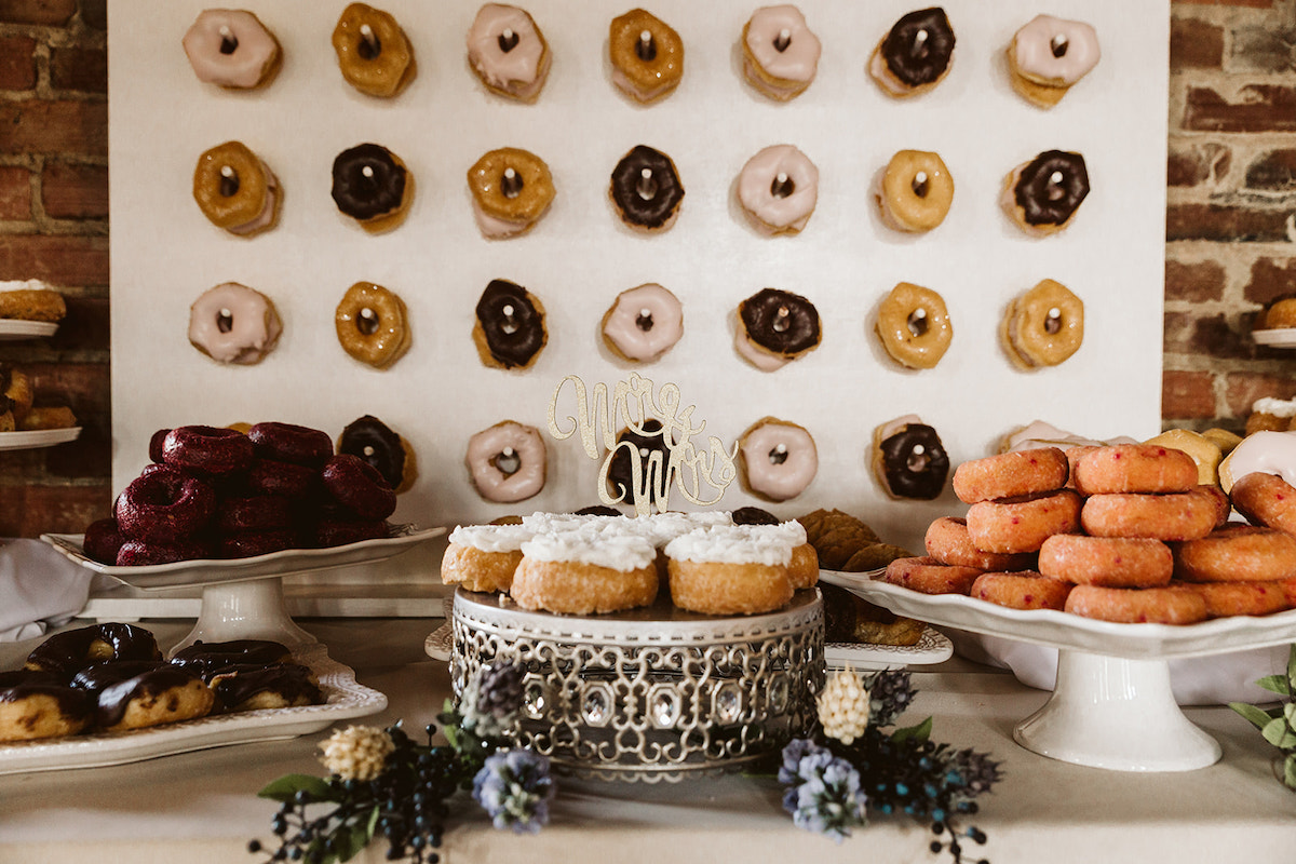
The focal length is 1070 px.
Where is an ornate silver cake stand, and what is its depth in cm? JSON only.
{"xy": [649, 683], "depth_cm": 61.7}
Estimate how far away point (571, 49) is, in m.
1.060
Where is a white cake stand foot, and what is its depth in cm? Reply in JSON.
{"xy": [1116, 718], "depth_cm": 66.6}
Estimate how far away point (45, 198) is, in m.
1.079
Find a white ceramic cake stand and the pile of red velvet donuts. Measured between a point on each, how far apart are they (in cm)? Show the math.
White ceramic cake stand: pixel (246, 583), depth: about 86.3 cm
Pile of red velvet donuts: pixel (240, 498), depth: about 82.2 cm
Difference in the image plane: about 7.3 cm
Depth difference = 86.3 - 82.2 = 4.1 cm
Straight-line distance = sqrt(difference in the image plane^2 + depth difference^2) = sqrt(7.3^2 + 4.1^2) = 8.4 cm
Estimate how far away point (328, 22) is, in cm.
105.3
